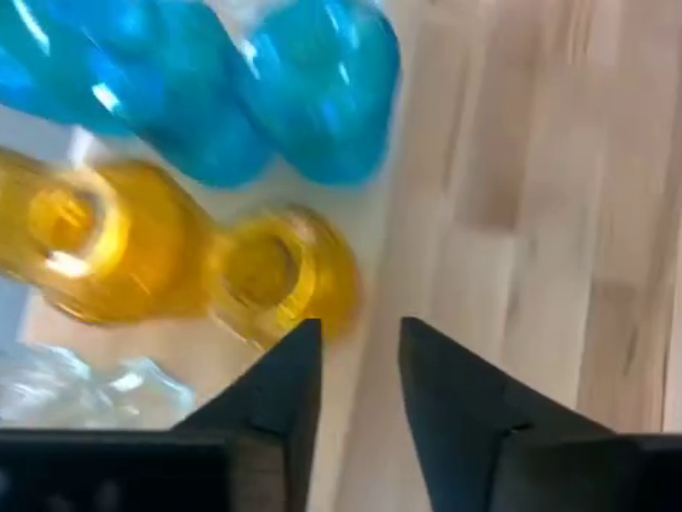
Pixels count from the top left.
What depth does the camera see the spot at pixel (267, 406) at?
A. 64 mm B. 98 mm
A.
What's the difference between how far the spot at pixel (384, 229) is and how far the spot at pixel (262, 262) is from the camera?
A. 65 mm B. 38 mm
A.
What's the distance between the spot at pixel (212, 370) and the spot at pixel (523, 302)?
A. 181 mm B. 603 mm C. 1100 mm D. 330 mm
A.
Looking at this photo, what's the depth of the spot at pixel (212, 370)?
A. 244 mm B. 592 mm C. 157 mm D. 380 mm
A.
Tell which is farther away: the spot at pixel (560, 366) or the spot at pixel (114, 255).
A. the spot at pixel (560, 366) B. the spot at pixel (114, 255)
A.
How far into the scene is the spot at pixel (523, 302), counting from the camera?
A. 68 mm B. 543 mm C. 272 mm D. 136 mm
C.
